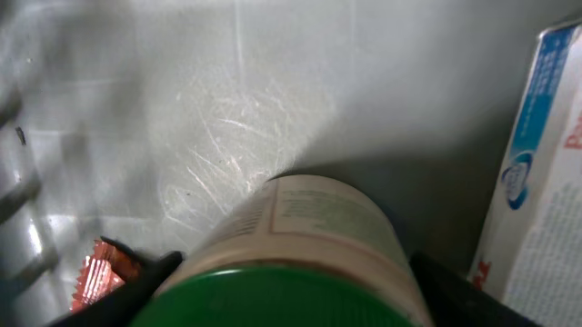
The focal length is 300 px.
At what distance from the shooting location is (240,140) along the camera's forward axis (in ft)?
0.358

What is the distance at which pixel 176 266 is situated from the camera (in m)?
0.091

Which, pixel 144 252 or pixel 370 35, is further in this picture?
pixel 144 252

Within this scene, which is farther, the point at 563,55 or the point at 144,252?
the point at 144,252

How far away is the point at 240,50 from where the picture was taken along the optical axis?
0.102 metres

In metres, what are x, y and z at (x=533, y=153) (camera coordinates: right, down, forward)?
(0.066, -0.003, 0.080)

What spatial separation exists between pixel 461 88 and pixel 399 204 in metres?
0.043

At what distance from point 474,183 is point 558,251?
28 mm

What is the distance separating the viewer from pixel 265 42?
0.100 m

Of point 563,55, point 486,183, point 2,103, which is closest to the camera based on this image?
point 563,55

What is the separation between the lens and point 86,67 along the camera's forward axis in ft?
0.367

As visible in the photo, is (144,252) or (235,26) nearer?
(235,26)

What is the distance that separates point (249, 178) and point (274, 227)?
4.6cm

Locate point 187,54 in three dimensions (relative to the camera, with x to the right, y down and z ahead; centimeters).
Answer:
(-3.8, -3.9, 10.5)

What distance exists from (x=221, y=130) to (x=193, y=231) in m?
0.044

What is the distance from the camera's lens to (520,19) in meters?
0.087

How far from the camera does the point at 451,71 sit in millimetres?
93

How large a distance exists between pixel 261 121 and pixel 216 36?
3.3 cm

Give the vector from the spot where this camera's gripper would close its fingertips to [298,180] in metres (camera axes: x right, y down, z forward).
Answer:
(0.003, -0.028, 0.006)

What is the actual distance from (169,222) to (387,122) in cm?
9.4

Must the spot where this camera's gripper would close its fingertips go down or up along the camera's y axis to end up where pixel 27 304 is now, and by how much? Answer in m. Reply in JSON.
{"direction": "down", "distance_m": 0.033}

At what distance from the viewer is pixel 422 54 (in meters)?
0.093

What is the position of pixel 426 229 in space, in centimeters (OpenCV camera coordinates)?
(4.8, 2.3, 10.5)

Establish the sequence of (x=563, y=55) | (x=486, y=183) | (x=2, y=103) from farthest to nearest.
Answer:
1. (x=2, y=103)
2. (x=486, y=183)
3. (x=563, y=55)

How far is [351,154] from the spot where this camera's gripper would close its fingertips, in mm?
44

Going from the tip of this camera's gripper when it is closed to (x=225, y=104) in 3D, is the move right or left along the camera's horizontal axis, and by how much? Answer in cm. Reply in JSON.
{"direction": "left", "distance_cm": 2.4}

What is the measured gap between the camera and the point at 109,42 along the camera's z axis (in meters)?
0.108
